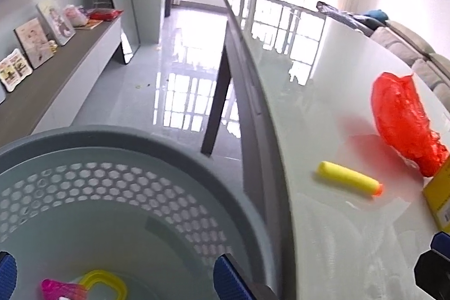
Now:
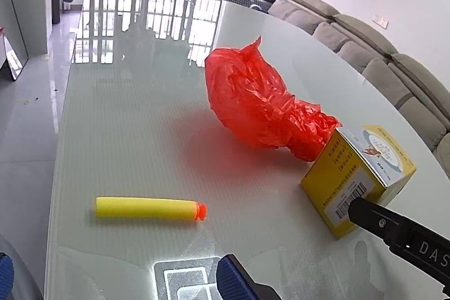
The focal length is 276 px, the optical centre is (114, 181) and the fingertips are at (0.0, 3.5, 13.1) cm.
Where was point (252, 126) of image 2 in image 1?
[408, 136]
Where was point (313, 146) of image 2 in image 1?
[433, 163]
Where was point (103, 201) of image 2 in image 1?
[327, 164]
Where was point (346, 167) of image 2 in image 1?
out of view
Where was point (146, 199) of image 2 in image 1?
[351, 171]
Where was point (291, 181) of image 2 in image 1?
[417, 188]
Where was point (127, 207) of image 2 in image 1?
[341, 173]
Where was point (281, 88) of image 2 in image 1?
[423, 113]
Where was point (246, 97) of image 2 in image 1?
[407, 113]
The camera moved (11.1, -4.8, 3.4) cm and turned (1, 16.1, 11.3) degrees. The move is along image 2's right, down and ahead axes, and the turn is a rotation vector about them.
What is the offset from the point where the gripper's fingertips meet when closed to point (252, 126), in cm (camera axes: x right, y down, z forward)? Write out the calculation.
Match in image 1: (408, 136)
Lens distortion: too large to triangulate
Depth by eye: about 17.2 cm
Right of the camera: about 9.6 cm
Down from the camera: about -3.8 cm
From the fingertips = (right, down, depth) - fingertips = (9.6, -3.8, 17.2) - (0.0, 3.5, 13.1) = (9.6, -7.3, 4.1) cm
Is that point where the fingertips would close? no
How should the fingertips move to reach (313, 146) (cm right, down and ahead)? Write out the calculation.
Match in image 1: (433, 163)
Lens distortion: too large to triangulate
Depth by eye: about 18.5 cm
Right of the camera: about 16.6 cm
Down from the camera: about -2.9 cm
From the fingertips = (right, down, depth) - fingertips = (16.6, -2.9, 18.5) - (0.0, 3.5, 13.1) = (16.6, -6.4, 5.4) cm
Is that point where the fingertips would close? no
